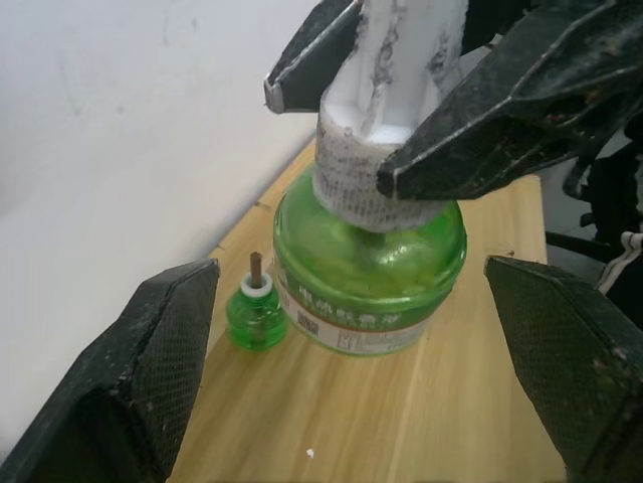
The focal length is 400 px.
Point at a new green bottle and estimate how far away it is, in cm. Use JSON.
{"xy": [363, 291], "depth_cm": 8.8}
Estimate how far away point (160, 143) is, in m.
0.270
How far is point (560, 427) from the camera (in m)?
0.069
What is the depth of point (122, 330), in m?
0.066
